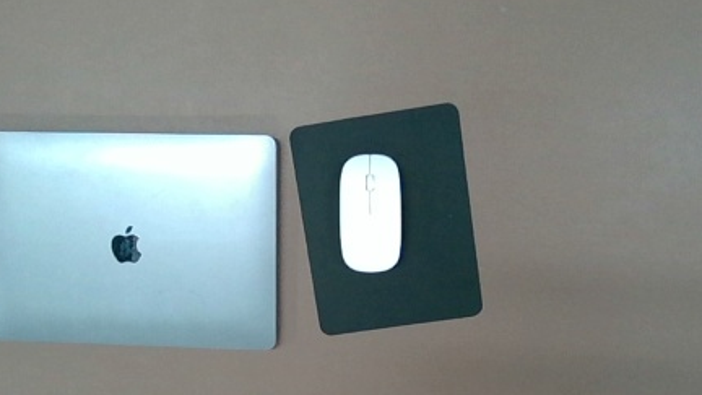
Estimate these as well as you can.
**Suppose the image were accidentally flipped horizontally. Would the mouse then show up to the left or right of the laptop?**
Left

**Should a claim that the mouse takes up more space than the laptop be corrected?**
Yes

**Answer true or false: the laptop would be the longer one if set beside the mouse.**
True

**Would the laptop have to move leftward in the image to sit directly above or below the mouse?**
No

